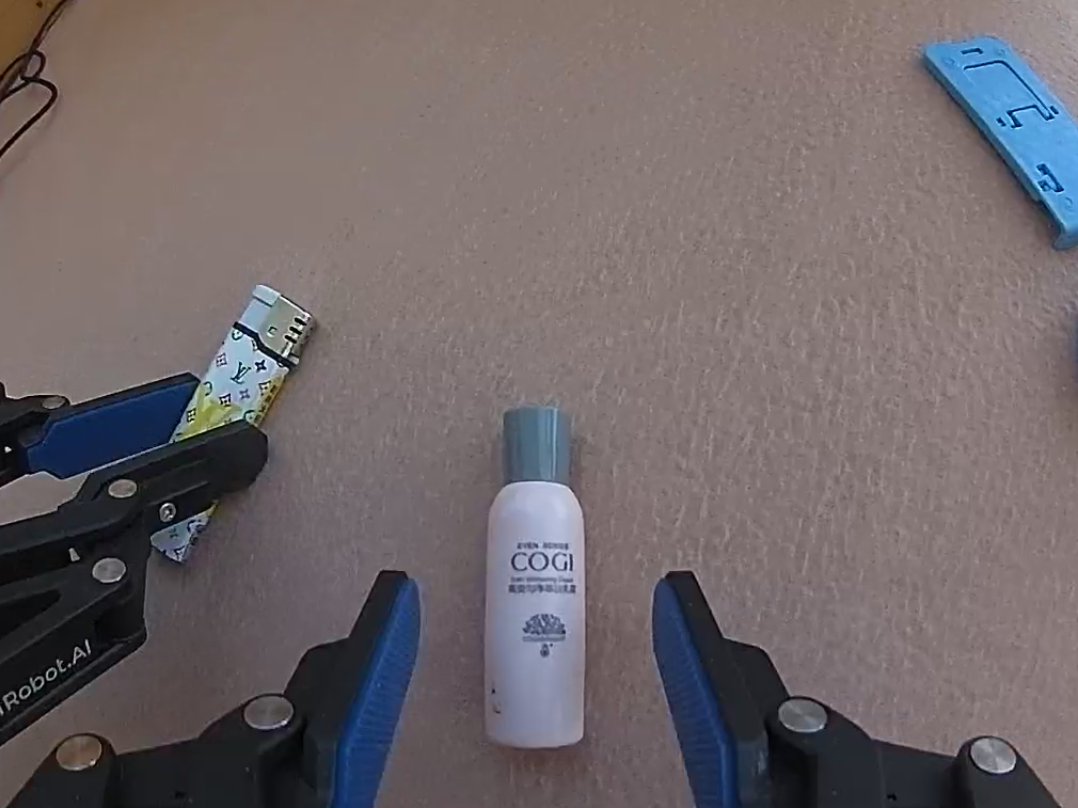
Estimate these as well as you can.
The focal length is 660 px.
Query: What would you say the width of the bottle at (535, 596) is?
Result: 0.8 in
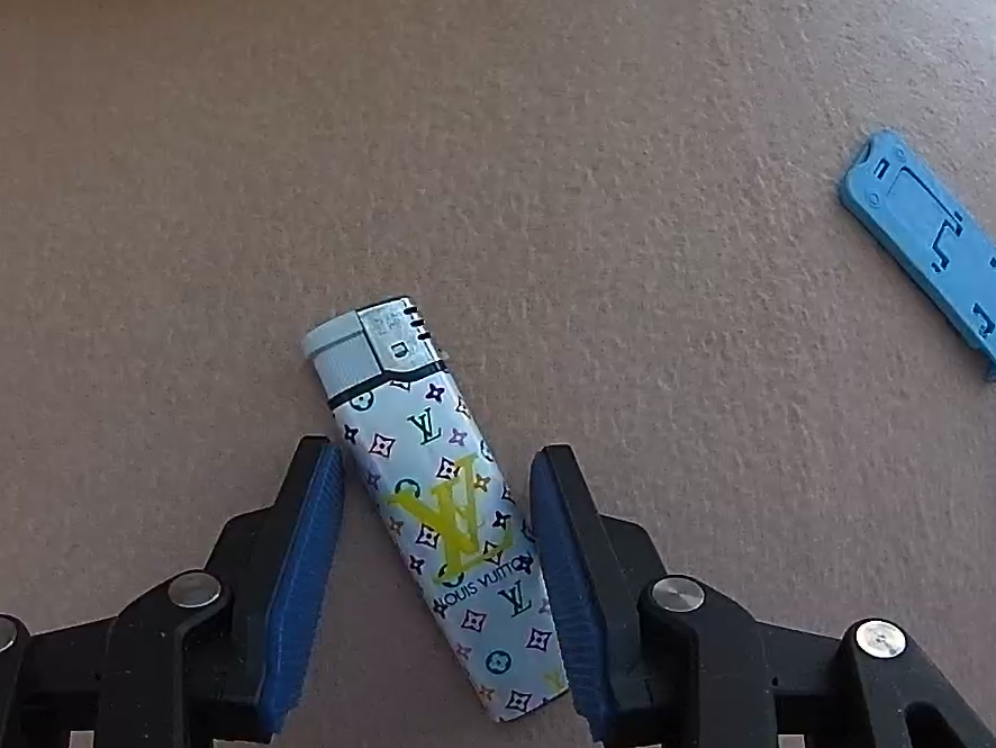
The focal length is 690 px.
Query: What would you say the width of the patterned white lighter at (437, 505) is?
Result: 0.9 in
